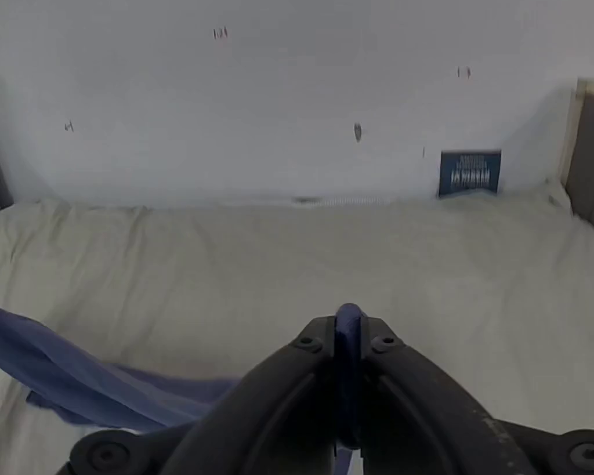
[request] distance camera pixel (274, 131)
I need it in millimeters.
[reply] 836
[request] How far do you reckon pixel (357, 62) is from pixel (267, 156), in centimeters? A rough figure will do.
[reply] 35
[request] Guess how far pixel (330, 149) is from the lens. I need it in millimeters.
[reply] 838
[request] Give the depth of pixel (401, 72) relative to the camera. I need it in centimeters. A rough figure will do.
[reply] 69
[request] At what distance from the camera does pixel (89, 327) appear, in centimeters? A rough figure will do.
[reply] 55
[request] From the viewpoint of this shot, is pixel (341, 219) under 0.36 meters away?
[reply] No.
